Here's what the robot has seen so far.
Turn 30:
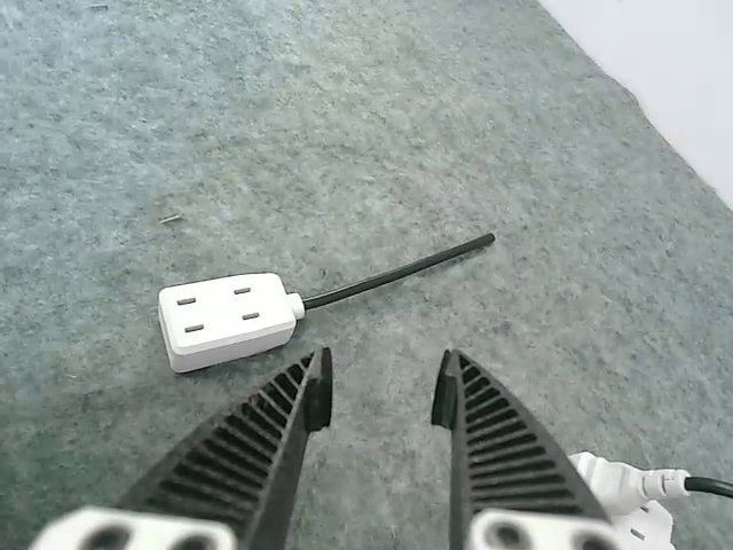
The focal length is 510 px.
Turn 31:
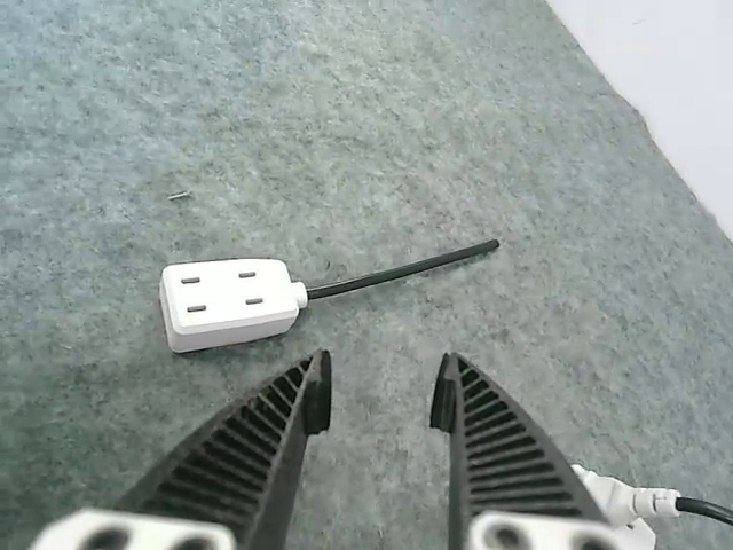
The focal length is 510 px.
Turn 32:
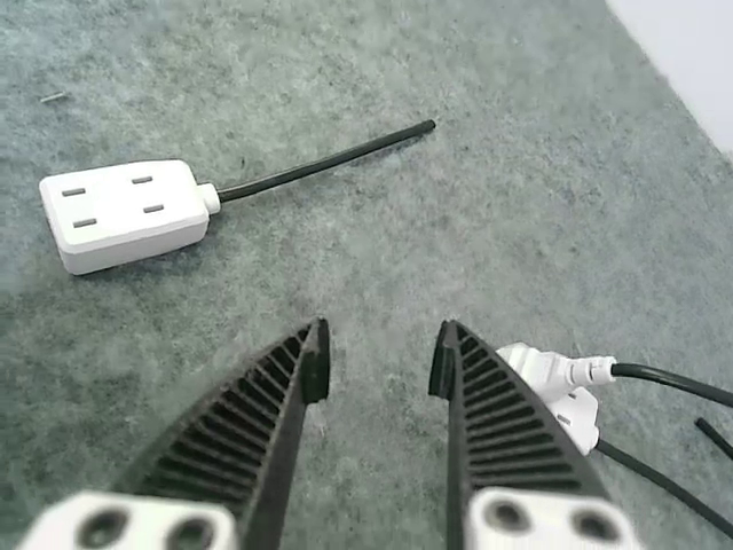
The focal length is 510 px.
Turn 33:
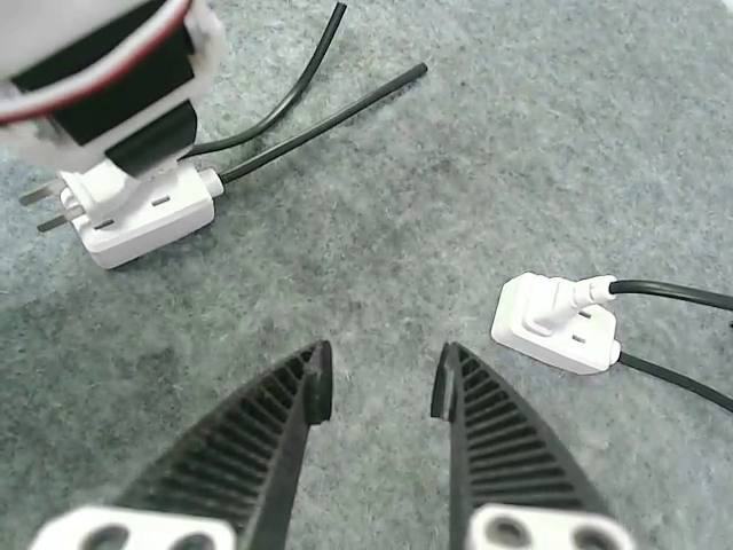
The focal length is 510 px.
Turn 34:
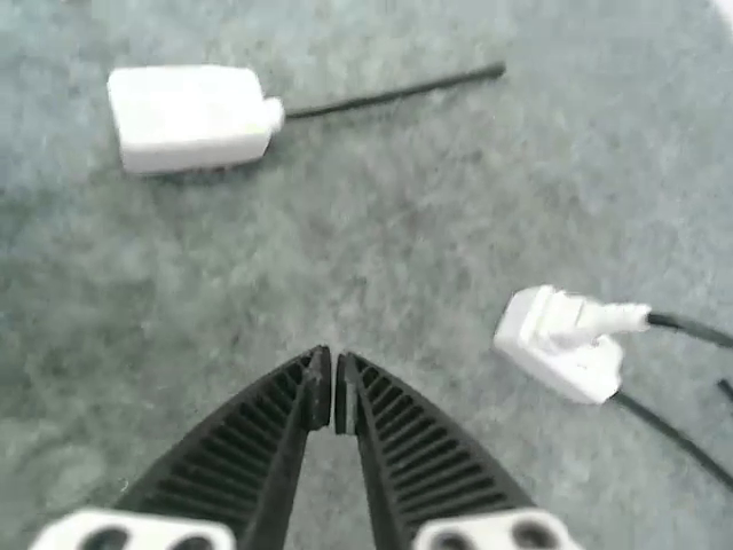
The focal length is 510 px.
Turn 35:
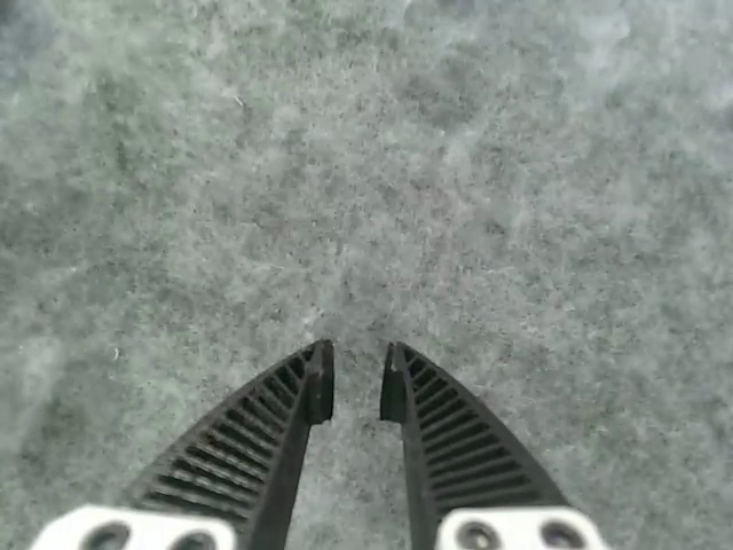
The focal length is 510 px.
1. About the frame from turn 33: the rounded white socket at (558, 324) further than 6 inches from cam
Yes.
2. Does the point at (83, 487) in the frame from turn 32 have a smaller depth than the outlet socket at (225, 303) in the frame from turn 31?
Yes.
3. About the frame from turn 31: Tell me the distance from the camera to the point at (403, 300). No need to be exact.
About 10 inches.
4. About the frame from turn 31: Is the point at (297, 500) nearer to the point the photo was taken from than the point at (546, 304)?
Yes.
